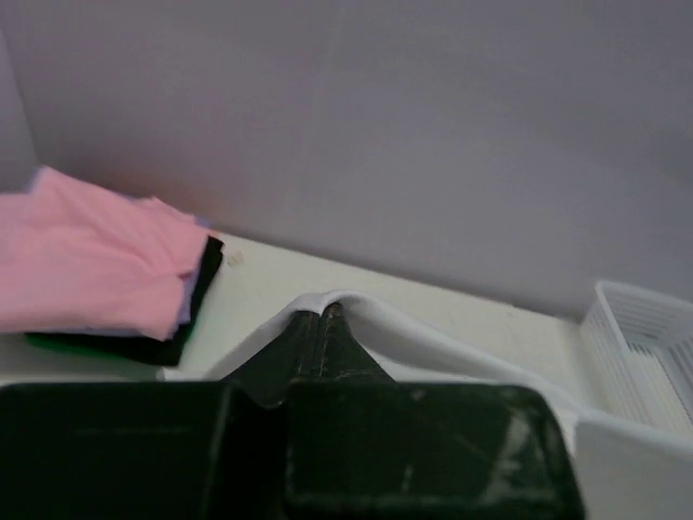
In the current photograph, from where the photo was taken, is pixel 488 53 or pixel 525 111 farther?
pixel 525 111

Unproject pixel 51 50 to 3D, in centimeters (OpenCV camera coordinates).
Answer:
(-35.5, -26.4, 52.0)

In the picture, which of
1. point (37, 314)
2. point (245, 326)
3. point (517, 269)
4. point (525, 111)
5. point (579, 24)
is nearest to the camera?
point (37, 314)

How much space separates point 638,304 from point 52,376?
0.94 m

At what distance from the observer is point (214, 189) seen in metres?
0.67

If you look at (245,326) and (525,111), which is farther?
(245,326)

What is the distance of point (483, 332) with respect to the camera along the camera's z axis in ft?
2.42

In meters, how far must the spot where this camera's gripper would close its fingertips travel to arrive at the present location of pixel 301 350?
0.05

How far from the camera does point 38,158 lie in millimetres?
639

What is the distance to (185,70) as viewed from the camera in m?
0.53

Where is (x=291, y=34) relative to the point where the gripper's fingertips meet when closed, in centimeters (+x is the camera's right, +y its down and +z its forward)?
(-4.9, -28.6, 34.5)

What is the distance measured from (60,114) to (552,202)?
28.61 inches

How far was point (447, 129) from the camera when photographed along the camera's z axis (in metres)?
0.57

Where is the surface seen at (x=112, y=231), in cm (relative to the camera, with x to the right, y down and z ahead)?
(-27.4, -4.0, 51.2)

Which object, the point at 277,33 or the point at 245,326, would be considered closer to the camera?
the point at 277,33

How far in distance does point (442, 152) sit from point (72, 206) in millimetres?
483

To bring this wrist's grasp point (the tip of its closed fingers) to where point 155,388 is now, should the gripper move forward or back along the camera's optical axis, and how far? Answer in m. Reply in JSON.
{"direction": "back", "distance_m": 0.114}

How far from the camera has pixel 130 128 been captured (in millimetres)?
596

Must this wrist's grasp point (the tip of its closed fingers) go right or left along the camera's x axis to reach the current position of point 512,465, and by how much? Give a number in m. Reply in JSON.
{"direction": "right", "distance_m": 0.018}

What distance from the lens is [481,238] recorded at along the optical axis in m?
0.71

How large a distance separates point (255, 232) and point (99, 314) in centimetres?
32.0

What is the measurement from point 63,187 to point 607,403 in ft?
2.83

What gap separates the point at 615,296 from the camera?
2.520 feet

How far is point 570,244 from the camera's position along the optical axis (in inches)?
27.80

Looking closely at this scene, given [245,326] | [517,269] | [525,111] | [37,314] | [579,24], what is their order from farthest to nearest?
[517,269]
[245,326]
[525,111]
[579,24]
[37,314]

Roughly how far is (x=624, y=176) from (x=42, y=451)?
737mm

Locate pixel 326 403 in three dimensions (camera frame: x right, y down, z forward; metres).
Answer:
(-0.001, 0.011, 0.034)
